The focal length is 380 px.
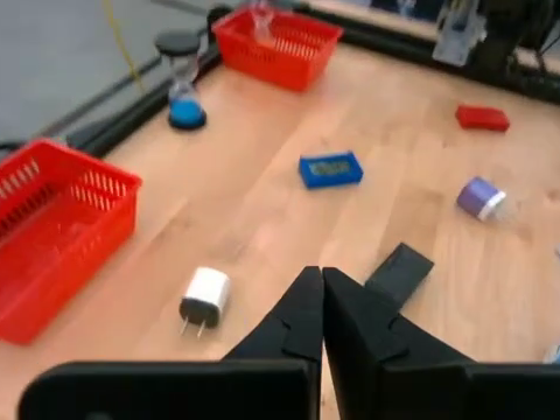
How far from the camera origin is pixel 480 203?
0.376 meters

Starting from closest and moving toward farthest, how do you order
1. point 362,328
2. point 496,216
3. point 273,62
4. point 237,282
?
point 362,328 < point 237,282 < point 496,216 < point 273,62

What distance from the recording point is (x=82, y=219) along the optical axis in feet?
1.118

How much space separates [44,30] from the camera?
222.5cm

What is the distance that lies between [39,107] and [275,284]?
1.894m

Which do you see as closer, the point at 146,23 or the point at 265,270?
the point at 265,270

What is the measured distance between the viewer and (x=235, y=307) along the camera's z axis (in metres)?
0.300

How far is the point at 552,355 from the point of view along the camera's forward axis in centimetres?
28.5

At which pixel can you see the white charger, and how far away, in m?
[205, 296], 0.271 m

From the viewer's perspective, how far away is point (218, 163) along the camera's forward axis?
413 millimetres

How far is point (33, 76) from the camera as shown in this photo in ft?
6.280

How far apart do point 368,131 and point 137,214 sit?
11.50 inches

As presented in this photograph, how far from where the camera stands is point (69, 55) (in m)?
2.076

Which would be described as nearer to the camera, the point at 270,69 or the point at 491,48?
the point at 270,69

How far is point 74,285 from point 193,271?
0.090 m

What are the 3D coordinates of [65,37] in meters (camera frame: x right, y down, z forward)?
(-1.241, -0.997, 2.196)

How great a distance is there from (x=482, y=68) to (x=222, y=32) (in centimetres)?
39.7

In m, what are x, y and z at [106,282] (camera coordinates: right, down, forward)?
(-0.140, 0.059, 0.304)
